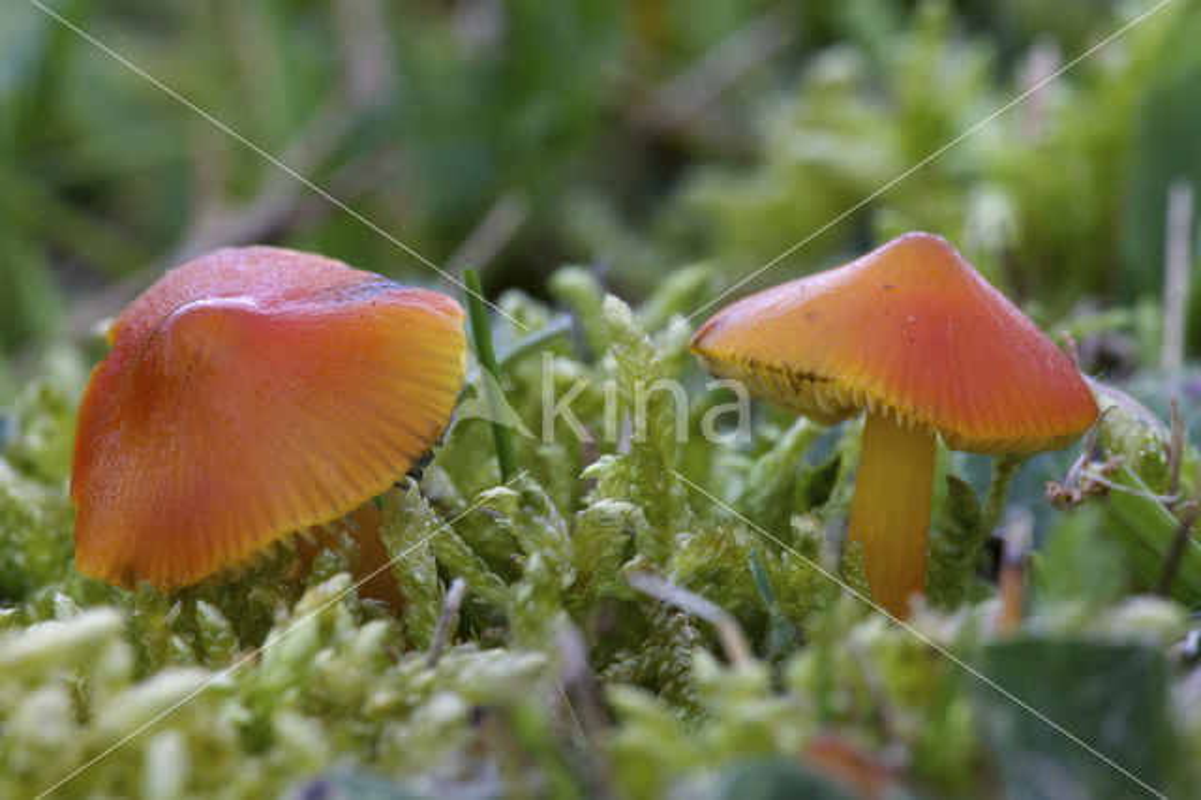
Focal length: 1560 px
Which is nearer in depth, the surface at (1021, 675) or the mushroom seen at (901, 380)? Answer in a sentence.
For the surface at (1021, 675) versus the mushroom seen at (901, 380), closer to the camera is the surface at (1021, 675).

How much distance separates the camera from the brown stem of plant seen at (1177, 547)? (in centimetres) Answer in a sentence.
The distance between the lens and the brown stem of plant seen at (1177, 547) is 11.4 cm.

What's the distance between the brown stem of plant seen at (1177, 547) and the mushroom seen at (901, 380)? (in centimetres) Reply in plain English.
Straight-line distance, the brown stem of plant seen at (1177, 547) to the mushroom seen at (901, 380): 2.3 cm.

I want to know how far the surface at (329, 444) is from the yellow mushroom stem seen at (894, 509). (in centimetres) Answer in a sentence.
The distance from the surface at (329, 444) to the yellow mushroom stem seen at (894, 509) is 4.8 cm.

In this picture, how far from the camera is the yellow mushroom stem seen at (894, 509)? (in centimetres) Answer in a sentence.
Along the camera's viewing axis, the yellow mushroom stem seen at (894, 509) is 13.3 cm out.

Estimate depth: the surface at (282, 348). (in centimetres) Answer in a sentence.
From where the picture was taken, the surface at (282, 348) is about 12.5 cm away.

